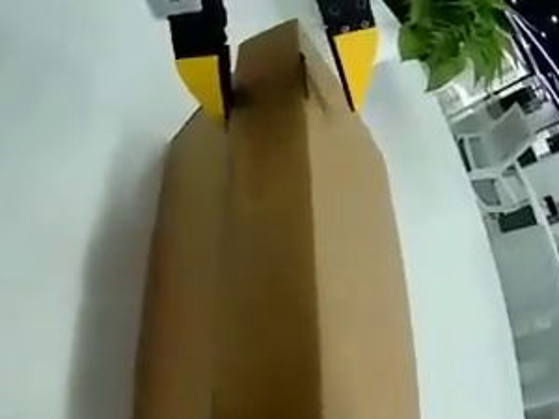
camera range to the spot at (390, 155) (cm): 63
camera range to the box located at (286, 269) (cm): 13
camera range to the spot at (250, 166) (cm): 16
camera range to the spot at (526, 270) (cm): 85
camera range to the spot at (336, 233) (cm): 15
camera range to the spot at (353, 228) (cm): 17
